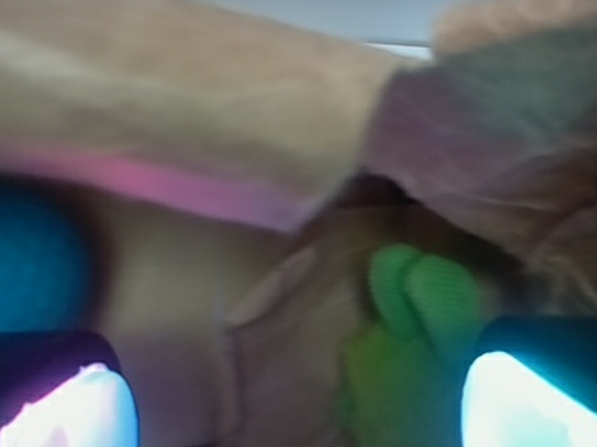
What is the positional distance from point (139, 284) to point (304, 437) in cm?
5.9

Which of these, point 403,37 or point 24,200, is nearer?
point 24,200

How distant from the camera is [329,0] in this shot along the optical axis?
134 mm

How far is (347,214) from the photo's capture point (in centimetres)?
12.8

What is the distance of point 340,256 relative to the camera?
126 millimetres

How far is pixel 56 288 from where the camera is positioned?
0.090 m

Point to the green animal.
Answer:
(407, 359)

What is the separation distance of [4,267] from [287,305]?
0.215ft

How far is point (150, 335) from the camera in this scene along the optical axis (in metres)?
0.118

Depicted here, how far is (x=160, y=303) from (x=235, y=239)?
2.6 cm

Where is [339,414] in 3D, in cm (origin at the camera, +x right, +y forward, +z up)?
(1.1, 12.3, -5.0)

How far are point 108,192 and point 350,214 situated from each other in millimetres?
65

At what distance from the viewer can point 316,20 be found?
0.133 m

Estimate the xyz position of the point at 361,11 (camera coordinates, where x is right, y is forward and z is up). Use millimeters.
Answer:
(19, 136, 64)

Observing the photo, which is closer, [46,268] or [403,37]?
[46,268]

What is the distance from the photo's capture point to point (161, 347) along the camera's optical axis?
11.8 cm

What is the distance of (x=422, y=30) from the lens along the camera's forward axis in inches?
5.52
